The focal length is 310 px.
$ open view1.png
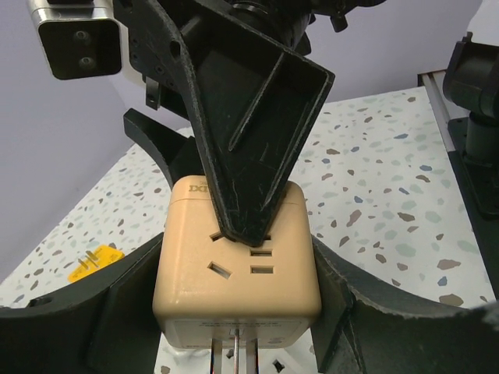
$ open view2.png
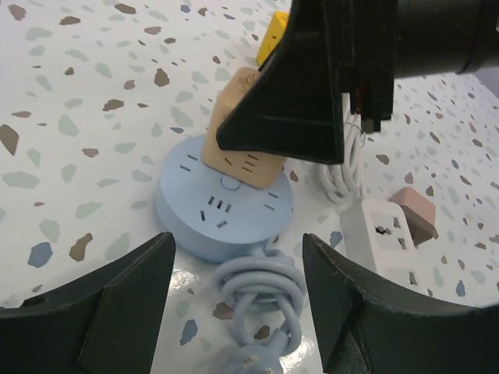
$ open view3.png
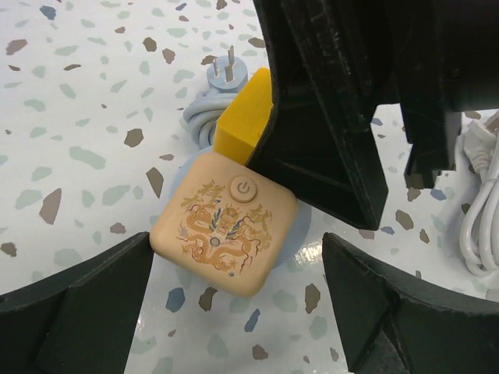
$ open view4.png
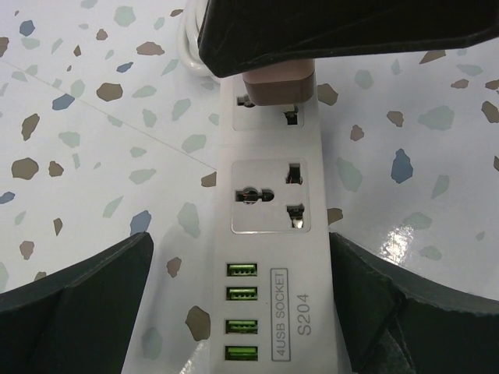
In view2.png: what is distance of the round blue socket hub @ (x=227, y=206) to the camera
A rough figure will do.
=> 20 cm
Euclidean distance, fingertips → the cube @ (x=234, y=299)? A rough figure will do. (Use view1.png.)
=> 5 cm
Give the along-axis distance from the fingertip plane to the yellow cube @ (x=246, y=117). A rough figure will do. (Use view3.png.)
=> 6 cm
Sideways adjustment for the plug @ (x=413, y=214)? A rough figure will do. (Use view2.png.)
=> Right by 16 cm
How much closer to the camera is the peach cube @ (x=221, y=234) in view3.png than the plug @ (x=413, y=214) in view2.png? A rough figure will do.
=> 15 cm
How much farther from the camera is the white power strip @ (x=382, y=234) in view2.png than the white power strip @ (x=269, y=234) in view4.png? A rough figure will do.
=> 13 cm
